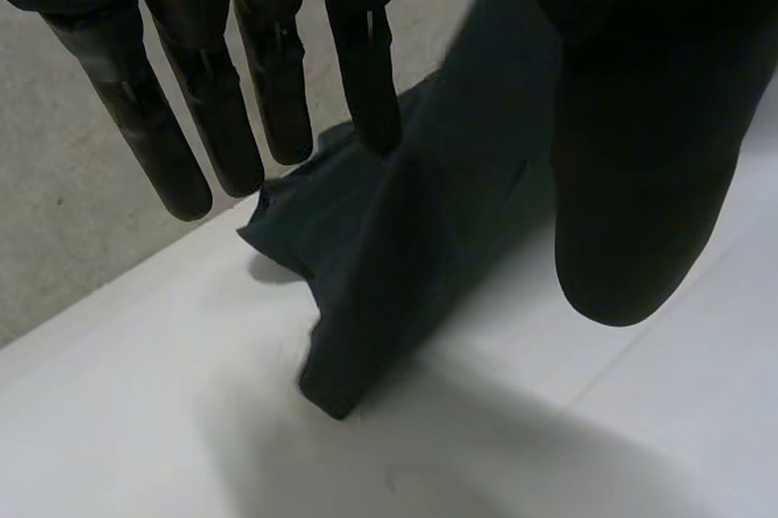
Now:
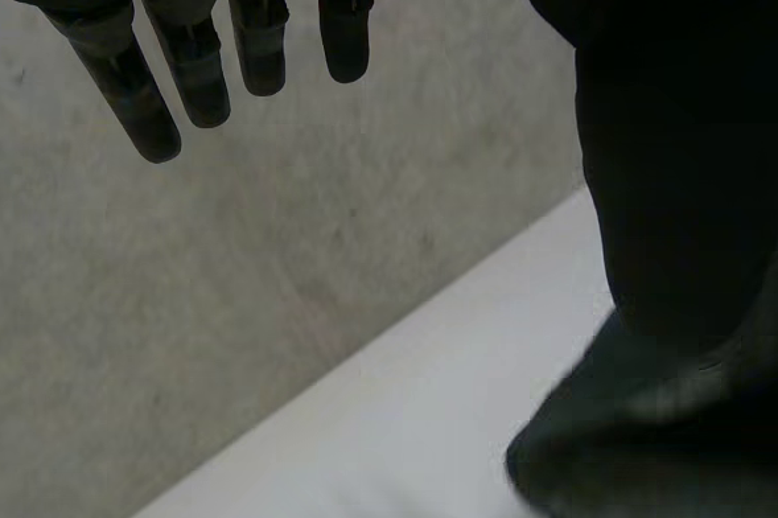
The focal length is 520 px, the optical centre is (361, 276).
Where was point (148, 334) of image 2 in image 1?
[45, 124]
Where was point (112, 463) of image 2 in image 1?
[10, 267]
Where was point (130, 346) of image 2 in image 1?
[22, 136]
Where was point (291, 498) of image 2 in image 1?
[206, 285]
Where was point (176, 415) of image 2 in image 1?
[83, 221]
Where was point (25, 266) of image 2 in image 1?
out of view
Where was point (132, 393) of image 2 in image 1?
[29, 190]
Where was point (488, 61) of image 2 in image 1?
out of view
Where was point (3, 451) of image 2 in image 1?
out of view
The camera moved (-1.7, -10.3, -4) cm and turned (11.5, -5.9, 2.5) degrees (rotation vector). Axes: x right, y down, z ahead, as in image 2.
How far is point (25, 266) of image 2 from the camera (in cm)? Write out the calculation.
In image 1: out of view, so can't triangulate
Depth ≈ 57.3 cm
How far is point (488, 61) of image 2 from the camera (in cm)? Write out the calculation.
In image 1: out of view, so can't triangulate
Depth ≈ 81.3 cm
